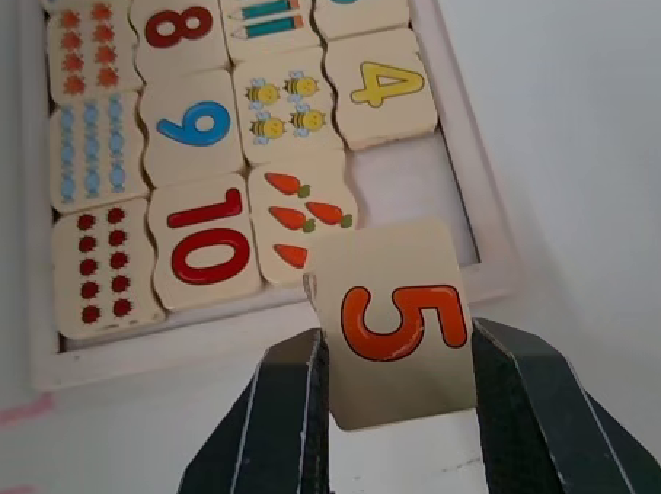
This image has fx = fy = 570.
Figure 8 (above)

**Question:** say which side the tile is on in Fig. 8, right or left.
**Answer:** left

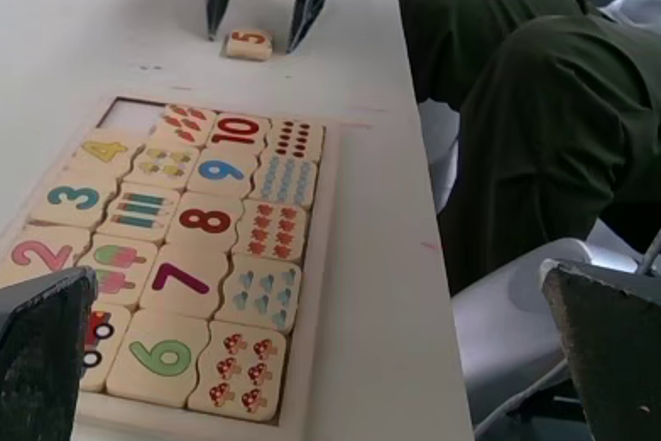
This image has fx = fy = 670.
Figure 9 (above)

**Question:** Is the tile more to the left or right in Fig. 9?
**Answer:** left

